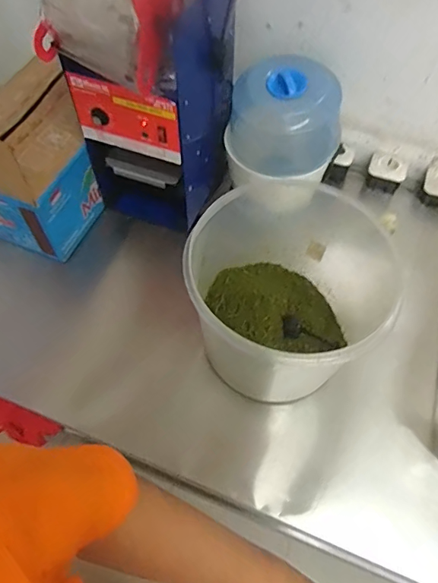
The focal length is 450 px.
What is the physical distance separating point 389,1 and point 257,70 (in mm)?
256

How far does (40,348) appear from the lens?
1.307 meters

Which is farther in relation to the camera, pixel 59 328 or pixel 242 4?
pixel 59 328

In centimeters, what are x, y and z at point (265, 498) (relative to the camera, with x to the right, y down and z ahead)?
(9.7, 42.9, 92.3)

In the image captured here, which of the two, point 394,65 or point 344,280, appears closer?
point 344,280

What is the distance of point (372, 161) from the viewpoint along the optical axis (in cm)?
103.2

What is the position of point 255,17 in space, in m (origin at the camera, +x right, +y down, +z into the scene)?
(0.072, -0.534, 0.870)

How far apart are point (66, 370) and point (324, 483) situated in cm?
81.2

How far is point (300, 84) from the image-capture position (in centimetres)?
79.4

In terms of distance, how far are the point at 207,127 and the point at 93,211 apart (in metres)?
0.299

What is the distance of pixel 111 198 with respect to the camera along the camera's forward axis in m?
1.002

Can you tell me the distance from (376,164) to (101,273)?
0.735 m

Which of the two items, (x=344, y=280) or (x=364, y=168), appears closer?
(x=344, y=280)

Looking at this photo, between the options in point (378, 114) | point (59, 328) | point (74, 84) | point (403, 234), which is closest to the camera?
point (74, 84)

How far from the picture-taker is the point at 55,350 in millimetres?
1314

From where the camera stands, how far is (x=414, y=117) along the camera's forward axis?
0.941 m

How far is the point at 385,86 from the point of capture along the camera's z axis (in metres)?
0.916

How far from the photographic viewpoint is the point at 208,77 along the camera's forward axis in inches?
32.45

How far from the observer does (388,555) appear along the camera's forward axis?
825 mm

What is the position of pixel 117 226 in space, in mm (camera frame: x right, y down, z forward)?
(-244, -156, 1074)

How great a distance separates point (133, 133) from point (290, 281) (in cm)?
38.7

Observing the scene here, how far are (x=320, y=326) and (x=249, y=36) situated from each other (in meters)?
0.598

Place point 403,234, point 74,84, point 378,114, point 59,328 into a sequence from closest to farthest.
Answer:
1. point 74,84
2. point 378,114
3. point 403,234
4. point 59,328
